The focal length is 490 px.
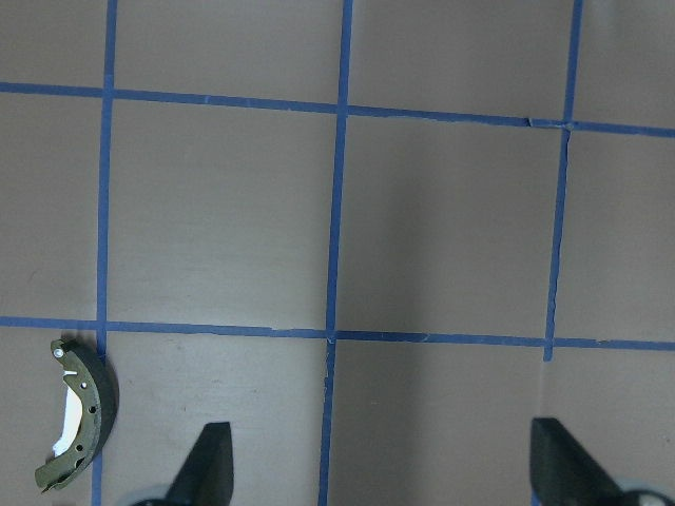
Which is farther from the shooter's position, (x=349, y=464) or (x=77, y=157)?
(x=349, y=464)

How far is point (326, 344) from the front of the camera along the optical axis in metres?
0.530

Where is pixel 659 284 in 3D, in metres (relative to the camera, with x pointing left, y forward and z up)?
(-0.361, 0.551, -0.033)

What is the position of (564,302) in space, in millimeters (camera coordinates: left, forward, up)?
(-250, 545, -52)

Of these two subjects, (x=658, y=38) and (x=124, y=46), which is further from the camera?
(x=658, y=38)

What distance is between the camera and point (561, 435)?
0.132 meters

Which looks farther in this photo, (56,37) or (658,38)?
(658,38)

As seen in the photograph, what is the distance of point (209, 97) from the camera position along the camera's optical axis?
509 mm

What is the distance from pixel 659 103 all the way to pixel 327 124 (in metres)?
0.369

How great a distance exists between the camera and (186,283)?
518mm

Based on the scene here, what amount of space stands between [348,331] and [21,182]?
1.224ft

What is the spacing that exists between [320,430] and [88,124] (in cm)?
40.5

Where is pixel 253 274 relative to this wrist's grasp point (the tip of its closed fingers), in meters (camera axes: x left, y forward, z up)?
(0.105, 0.361, 0.037)

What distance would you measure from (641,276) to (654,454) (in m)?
0.208

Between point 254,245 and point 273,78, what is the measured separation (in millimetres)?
176

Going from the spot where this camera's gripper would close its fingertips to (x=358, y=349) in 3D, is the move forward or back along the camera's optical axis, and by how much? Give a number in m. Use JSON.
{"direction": "forward", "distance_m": 0.372}

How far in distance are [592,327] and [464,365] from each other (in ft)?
0.495

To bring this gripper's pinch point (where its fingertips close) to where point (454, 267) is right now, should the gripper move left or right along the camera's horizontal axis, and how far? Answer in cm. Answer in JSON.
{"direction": "right", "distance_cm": 11.2}

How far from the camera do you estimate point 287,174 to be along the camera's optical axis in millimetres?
518

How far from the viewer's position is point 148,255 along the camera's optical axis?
514 millimetres

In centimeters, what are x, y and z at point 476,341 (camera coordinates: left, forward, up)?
(-15.0, 54.0, -9.5)

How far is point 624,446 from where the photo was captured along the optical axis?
0.558 metres

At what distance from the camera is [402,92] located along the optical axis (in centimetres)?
52.1

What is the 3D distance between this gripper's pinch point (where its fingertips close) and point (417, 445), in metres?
0.418

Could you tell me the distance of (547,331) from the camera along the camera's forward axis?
545 mm
